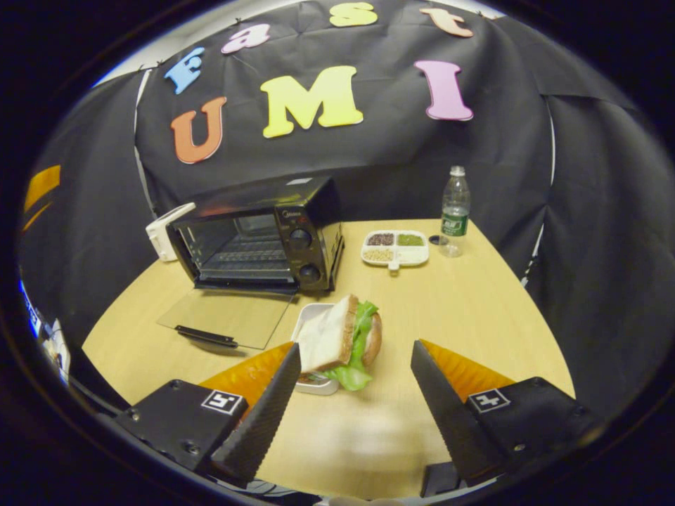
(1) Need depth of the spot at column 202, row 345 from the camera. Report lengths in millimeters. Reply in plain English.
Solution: From where the picture was taken, the spot at column 202, row 345 is about 332 millimeters away.
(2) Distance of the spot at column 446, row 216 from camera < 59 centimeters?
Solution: Yep.
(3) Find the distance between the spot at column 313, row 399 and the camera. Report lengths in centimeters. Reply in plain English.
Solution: The distance between the lens and the spot at column 313, row 399 is 23.4 centimeters.
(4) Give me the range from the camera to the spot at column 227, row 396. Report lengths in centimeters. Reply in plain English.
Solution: Looking through the camera, the spot at column 227, row 396 is about 6.7 centimeters away.
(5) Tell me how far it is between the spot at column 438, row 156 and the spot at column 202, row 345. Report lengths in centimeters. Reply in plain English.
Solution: The actual distance between the spot at column 438, row 156 and the spot at column 202, row 345 is close to 81.9 centimeters.
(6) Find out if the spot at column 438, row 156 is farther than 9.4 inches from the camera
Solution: Yep.
